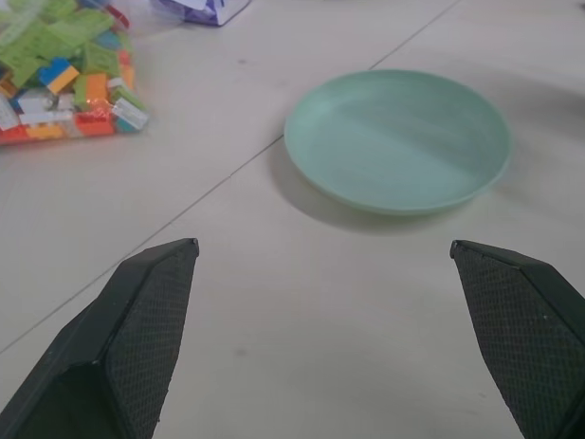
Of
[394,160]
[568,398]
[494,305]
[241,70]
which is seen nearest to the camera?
[568,398]

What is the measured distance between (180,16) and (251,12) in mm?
103

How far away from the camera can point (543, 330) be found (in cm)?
6.7

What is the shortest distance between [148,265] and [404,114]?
1.069ft

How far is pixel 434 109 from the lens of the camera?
13.82 inches

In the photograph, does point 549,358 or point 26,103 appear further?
point 26,103

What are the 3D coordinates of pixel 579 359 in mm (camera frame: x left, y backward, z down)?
(-47, -60, 23)

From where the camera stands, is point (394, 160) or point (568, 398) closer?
point (568, 398)

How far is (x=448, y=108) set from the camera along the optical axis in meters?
0.349

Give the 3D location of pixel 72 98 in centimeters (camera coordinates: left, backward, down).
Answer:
(21.7, -36.7, -12.0)

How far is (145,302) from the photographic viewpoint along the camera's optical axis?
69 mm

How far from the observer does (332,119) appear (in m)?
0.355

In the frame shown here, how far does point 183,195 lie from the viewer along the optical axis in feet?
1.044

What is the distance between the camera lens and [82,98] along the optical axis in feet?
1.184

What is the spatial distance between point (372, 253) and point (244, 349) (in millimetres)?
107

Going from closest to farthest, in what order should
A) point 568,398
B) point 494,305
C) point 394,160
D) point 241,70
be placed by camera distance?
point 568,398 < point 494,305 < point 394,160 < point 241,70

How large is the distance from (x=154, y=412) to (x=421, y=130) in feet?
1.059

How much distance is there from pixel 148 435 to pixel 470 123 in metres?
0.347

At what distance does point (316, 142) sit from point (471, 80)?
0.189 meters

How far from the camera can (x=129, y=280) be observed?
71 mm

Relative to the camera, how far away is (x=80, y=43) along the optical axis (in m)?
0.373

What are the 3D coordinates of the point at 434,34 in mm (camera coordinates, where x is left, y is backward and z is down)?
(-174, -459, -227)

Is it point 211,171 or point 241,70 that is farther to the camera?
point 241,70
